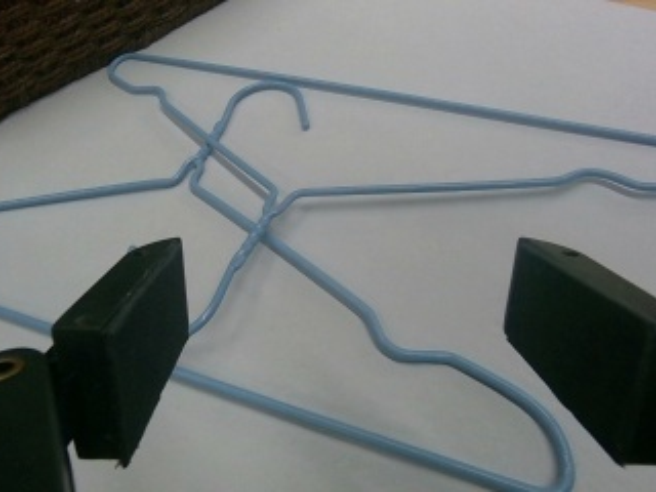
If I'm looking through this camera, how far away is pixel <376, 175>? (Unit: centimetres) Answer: Depth: 24.2 cm.
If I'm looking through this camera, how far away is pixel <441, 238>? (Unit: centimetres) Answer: Its depth is about 21.4 cm.
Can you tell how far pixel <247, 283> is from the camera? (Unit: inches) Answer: That's 8.2 in.
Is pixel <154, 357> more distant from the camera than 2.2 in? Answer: yep
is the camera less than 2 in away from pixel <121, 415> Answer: nope
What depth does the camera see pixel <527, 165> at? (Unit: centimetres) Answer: Estimated at 23.6 cm.
